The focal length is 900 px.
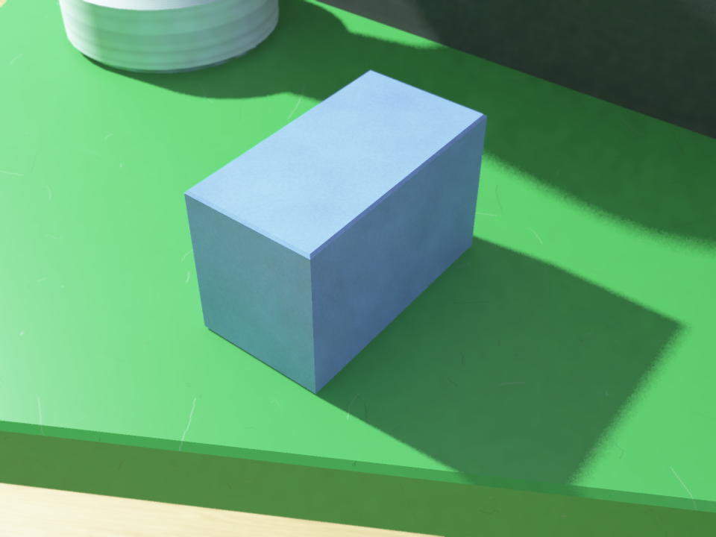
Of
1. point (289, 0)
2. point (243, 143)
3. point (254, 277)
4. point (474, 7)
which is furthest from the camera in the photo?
point (289, 0)

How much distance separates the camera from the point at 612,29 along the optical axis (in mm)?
352

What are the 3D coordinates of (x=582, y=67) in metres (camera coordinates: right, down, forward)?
(0.092, -0.083, 0.369)

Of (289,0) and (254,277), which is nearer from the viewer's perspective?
(254,277)

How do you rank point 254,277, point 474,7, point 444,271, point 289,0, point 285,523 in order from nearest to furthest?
point 254,277 < point 444,271 < point 474,7 < point 289,0 < point 285,523

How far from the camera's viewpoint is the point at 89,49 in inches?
15.17

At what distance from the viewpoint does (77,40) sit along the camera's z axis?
1.276ft

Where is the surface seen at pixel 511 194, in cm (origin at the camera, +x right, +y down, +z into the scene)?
(5.5, -2.7, 32.3)

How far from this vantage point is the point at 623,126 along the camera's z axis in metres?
0.36

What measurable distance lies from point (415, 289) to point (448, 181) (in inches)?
1.41

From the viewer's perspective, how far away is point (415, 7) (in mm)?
404

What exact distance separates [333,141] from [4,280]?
0.12m

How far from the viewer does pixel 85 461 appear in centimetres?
25.0

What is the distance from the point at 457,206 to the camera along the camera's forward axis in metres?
0.28

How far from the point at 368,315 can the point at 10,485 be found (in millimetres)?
812

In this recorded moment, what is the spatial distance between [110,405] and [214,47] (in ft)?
0.61

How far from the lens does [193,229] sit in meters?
0.24

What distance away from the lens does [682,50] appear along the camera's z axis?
0.34 meters

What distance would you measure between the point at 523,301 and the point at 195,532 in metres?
0.71

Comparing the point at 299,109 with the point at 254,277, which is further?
the point at 299,109

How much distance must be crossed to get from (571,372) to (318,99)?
0.553 ft

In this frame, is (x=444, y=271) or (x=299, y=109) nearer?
(x=444, y=271)

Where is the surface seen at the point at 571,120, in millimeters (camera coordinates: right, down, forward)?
(86, -59, 360)
